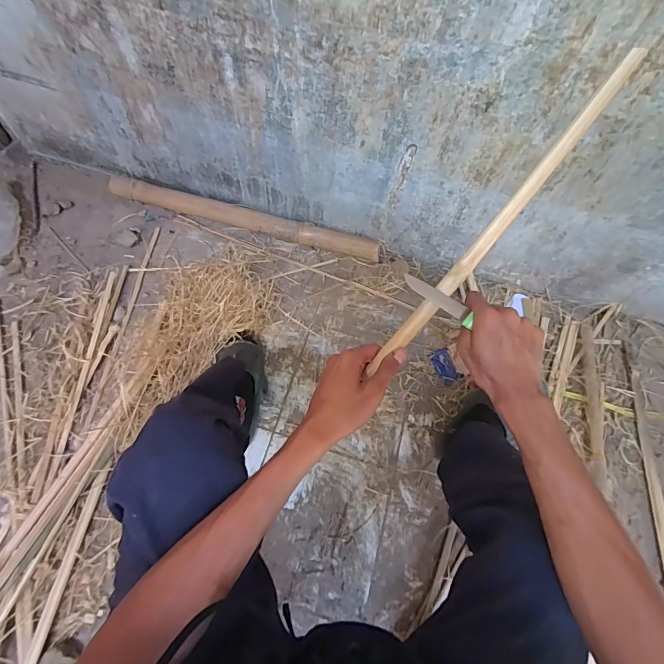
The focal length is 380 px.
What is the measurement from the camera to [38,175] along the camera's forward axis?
4.168ft

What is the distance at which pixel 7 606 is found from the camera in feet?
2.68

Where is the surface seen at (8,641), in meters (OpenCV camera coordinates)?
(-0.625, 0.587, 0.809)

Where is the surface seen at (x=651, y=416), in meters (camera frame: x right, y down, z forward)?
(0.839, 0.213, 1.022)

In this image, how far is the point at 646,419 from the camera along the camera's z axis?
3.321 ft

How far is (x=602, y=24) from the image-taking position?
528 mm

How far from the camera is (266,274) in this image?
1.12 meters

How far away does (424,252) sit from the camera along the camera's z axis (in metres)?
1.14

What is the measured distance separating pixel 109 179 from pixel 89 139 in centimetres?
12.3

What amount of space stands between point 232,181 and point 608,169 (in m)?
0.94

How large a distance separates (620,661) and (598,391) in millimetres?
800

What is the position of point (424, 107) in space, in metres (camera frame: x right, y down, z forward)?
(0.188, -0.459, 0.726)

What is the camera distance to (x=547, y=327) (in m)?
1.10

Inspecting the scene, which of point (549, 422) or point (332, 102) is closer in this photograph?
point (549, 422)

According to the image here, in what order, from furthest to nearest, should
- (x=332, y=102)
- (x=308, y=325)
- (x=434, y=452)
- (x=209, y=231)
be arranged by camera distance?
1. (x=209, y=231)
2. (x=308, y=325)
3. (x=434, y=452)
4. (x=332, y=102)

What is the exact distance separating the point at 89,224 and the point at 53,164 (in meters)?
0.32

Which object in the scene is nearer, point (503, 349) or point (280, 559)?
point (503, 349)

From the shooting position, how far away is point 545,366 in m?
1.06

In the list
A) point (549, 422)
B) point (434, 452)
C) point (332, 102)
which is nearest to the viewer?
point (549, 422)

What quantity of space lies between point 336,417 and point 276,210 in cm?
91.7

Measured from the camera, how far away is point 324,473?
3.087 ft

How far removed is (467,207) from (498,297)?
30.8 cm

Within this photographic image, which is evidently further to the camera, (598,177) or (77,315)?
(77,315)
